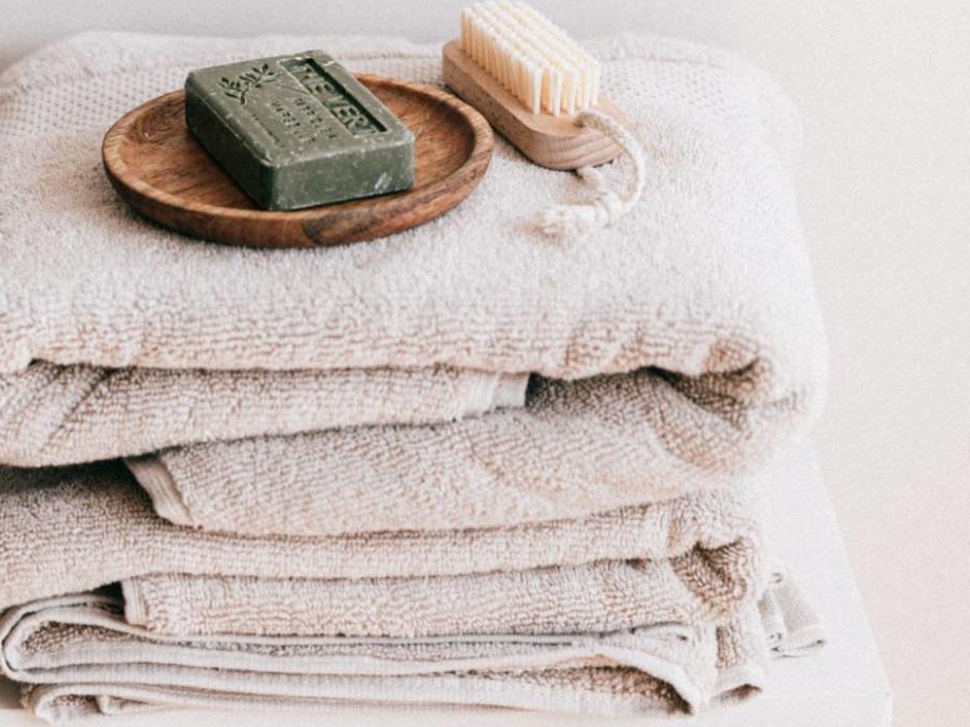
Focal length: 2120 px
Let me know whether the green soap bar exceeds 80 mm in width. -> no
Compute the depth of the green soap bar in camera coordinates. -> roughly 769 mm
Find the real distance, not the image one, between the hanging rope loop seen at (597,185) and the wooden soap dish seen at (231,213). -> roughly 143 mm
